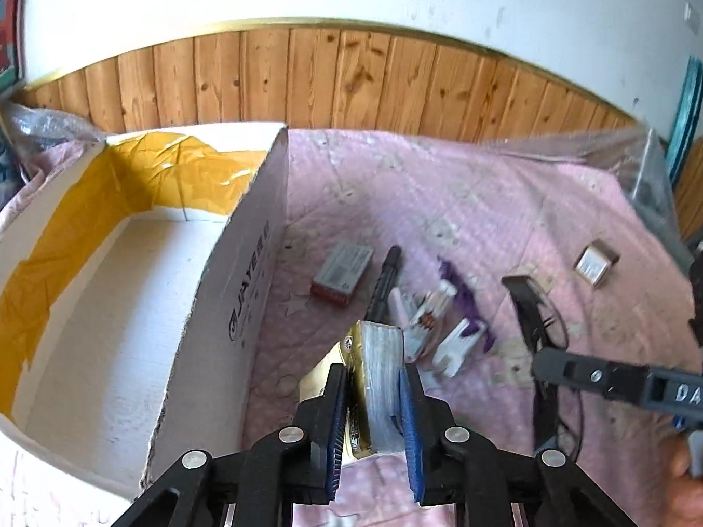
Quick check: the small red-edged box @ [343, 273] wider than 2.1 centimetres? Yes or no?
yes
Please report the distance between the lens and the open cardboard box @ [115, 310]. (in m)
0.234
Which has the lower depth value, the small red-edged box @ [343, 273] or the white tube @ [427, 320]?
white tube
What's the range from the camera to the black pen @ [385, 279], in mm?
299
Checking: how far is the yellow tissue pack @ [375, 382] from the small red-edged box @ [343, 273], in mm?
184
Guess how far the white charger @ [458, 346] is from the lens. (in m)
0.234
